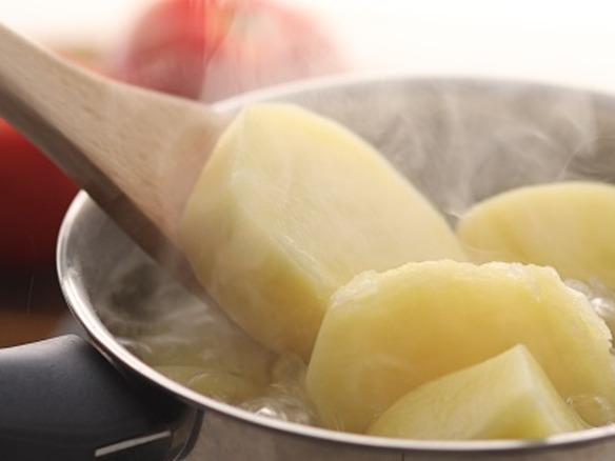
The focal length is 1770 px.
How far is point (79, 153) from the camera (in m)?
0.435
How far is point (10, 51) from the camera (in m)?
0.433
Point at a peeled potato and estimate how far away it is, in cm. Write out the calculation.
Position in the image: (454, 337)
Edge pixels: (315, 347), (606, 328)
Size in the image = √((606 − 315)² + (347 − 328)²) = 292 px
Real size ≈ 6.3 cm
Depth = focal length × real size / size in the image = 1770 × 6.3 / 292 = 38.2 cm
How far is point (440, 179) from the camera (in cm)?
51.8
